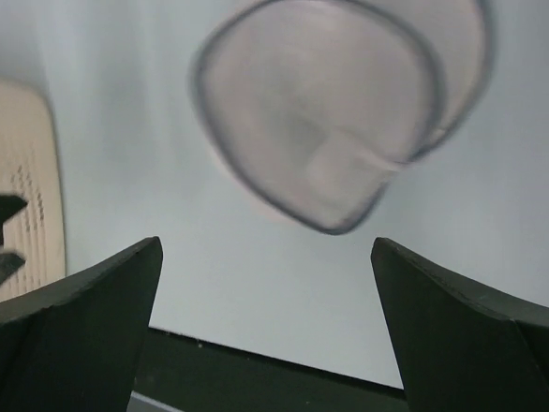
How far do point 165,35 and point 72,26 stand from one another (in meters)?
0.150

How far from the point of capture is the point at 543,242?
11.28 inches

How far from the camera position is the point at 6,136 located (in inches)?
16.97

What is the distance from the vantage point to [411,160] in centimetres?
31.3

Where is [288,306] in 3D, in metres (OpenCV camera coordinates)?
(0.014, 0.109, 0.406)

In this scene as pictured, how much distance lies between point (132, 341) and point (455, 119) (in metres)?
0.279

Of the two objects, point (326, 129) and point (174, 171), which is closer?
point (326, 129)

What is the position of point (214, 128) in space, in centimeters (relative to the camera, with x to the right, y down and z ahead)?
(-6.6, -8.3, 39.1)

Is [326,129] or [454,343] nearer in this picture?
[454,343]

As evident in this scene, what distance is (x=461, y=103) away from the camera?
287mm

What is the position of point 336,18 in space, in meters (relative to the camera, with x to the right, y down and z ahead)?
(0.053, -0.161, 0.311)

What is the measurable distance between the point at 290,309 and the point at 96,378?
32.3 cm

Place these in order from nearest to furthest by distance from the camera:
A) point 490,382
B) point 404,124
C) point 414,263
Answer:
point 490,382, point 414,263, point 404,124

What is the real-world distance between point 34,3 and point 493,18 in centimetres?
52.8

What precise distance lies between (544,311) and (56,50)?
565 mm

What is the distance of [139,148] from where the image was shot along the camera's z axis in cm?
44.6

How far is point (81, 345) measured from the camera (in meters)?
0.089

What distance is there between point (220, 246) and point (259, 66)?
202 millimetres

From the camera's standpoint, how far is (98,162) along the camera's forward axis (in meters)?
0.483

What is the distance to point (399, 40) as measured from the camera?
11.60 inches

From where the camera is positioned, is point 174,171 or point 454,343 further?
point 174,171

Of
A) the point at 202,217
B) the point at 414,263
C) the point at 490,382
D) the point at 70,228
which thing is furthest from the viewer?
the point at 70,228

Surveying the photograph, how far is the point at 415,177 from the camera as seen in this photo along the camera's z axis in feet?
1.034
